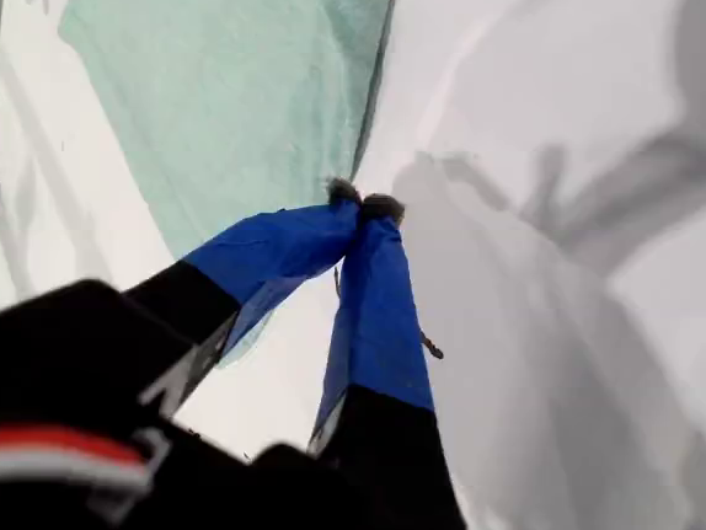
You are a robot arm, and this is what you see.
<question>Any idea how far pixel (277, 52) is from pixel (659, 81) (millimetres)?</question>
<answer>About 152 millimetres</answer>
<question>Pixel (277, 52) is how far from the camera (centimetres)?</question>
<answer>About 25 centimetres</answer>
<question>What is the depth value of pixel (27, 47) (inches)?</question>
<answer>About 17 inches</answer>
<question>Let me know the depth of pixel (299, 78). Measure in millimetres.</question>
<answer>About 245 millimetres</answer>
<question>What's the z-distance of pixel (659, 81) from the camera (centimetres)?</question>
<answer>About 16 centimetres</answer>
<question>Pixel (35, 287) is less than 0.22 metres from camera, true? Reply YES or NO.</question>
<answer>NO</answer>
